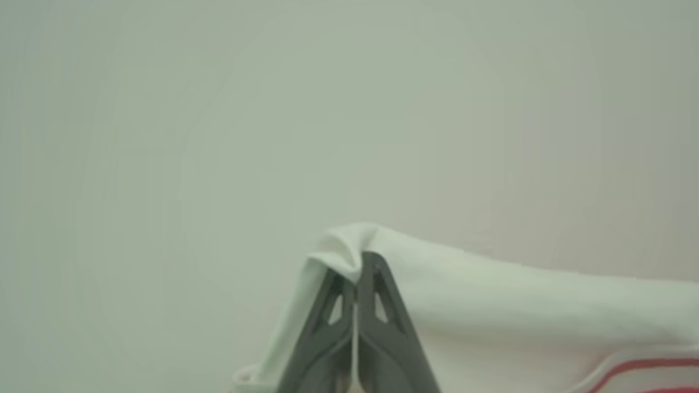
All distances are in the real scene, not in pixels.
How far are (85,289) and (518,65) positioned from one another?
0.252 metres

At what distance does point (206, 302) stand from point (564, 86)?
23.0 centimetres

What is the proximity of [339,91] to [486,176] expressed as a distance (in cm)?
9.2

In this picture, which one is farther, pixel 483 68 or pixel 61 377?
pixel 483 68

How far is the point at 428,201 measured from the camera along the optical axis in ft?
0.777

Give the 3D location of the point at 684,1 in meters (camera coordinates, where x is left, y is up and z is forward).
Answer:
(-0.208, 0.121, 0.280)

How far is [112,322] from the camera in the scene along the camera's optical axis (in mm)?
193

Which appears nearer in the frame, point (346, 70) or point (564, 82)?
point (346, 70)

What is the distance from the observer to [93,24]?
20.7 centimetres

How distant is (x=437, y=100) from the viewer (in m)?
0.243

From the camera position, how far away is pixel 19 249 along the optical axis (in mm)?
187

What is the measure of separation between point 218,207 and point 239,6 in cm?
9.8

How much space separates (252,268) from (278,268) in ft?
0.042

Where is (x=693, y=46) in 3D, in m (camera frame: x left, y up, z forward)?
(-0.214, 0.094, 0.277)

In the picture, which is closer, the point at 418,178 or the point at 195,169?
the point at 195,169

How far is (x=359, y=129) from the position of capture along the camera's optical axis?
0.233 metres

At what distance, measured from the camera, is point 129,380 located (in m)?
0.192

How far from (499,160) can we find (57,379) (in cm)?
24.6

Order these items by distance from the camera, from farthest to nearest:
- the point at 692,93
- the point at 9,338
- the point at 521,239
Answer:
the point at 692,93
the point at 521,239
the point at 9,338

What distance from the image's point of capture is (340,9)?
23.5 cm

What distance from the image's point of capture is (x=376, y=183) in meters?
0.232

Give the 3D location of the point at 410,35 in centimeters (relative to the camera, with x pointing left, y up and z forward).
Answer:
(-3.2, 8.5, 24.4)

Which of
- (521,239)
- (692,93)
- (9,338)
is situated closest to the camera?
(9,338)
